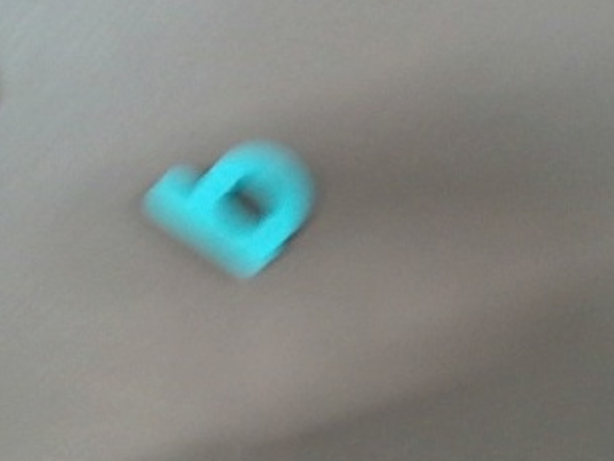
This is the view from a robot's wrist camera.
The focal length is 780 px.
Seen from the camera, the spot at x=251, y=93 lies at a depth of 18 cm.
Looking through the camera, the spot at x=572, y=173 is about 19 cm away.
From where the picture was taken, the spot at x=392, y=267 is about 19 cm away.
